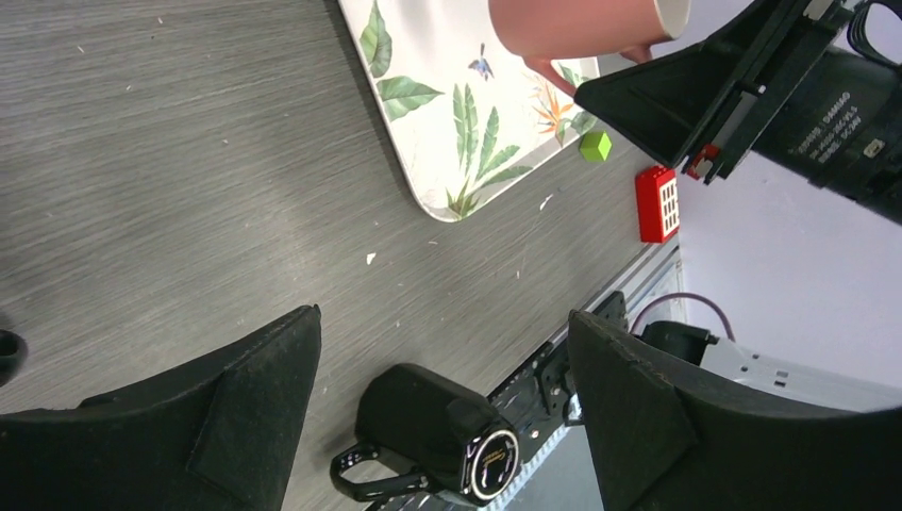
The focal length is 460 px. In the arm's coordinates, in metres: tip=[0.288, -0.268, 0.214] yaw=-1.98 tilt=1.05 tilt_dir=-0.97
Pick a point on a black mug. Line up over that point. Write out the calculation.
Black mug: at (433, 431)
Going straight down, the gripper lands at: (236, 276)
Offset right in the image: about 0.102 m
Offset up in the image: about -0.108 m
Image right, in the arm's axes = (cos(yaw), sin(yaw)) = (cos(-1.98), sin(-1.98)) = (-0.398, -0.917)
Image up, in the arm's axes = (-sin(yaw), cos(yaw)) = (0.917, -0.398)
Move = offset right * image right + offset up * image up = 0.102 * (-0.398, -0.917) + (-0.108) * (0.917, -0.398) = (-0.140, -0.051) m
Goal = tip + move = (0.288, -0.268) + (-0.140, -0.051) = (0.148, -0.319) m
Distance to move = sqrt((-0.140)^2 + (-0.051)^2) = 0.149 m
Already lined up (within 0.02 m)? 0.149 >= 0.02, so no
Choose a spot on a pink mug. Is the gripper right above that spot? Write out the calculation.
Pink mug: at (546, 29)
Going straight down, the gripper lands at: (236, 276)
Offset right in the image: about 0.131 m
Offset up in the image: about 0.147 m
Image right, in the arm's axes = (cos(yaw), sin(yaw)) = (cos(-1.98), sin(-1.98)) = (-0.398, -0.917)
Image up, in the arm's axes = (-sin(yaw), cos(yaw)) = (0.917, -0.398)
Move = offset right * image right + offset up * image up = 0.131 * (-0.398, -0.917) + 0.147 * (0.917, -0.398) = (0.083, -0.179) m
Goal = tip + move = (0.288, -0.268) + (0.083, -0.179) = (0.371, -0.447) m
Distance to move = sqrt(0.083^2 + (-0.179)^2) = 0.197 m
Lined up (within 0.02 m)? 0.197 >= 0.02, so no
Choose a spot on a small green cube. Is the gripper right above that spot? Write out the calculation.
Small green cube: at (596, 143)
Going straight down, the gripper lands at: (236, 276)
Offset right in the image: about 0.394 m
Offset up in the image: about 0.133 m
Image right, in the arm's axes = (cos(yaw), sin(yaw)) = (cos(-1.98), sin(-1.98)) = (-0.398, -0.917)
Image up, in the arm's axes = (-sin(yaw), cos(yaw)) = (0.917, -0.398)
Move = offset right * image right + offset up * image up = 0.394 * (-0.398, -0.917) + 0.133 * (0.917, -0.398) = (-0.035, -0.414) m
Goal = tip + move = (0.288, -0.268) + (-0.035, -0.414) = (0.253, -0.682) m
Distance to move = sqrt((-0.035)^2 + (-0.414)^2) = 0.415 m
Lined up (within 0.02 m)? 0.415 >= 0.02, so no
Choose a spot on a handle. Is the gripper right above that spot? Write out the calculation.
Handle: at (412, 483)
Going straight down, the gripper lands at: (236, 276)
Offset right in the image: about 0.087 m
Offset up in the image: about -0.141 m
Image right, in the arm's axes = (cos(yaw), sin(yaw)) = (cos(-1.98), sin(-1.98)) = (-0.398, -0.917)
Image up, in the arm's axes = (-sin(yaw), cos(yaw)) = (0.917, -0.398)
Move = offset right * image right + offset up * image up = 0.087 * (-0.398, -0.917) + (-0.141) * (0.917, -0.398) = (-0.164, -0.024) m
Goal = tip + move = (0.288, -0.268) + (-0.164, -0.024) = (0.124, -0.292) m
Distance to move = sqrt((-0.164)^2 + (-0.024)^2) = 0.166 m
Lined up (within 0.02 m)? 0.166 >= 0.02, so no
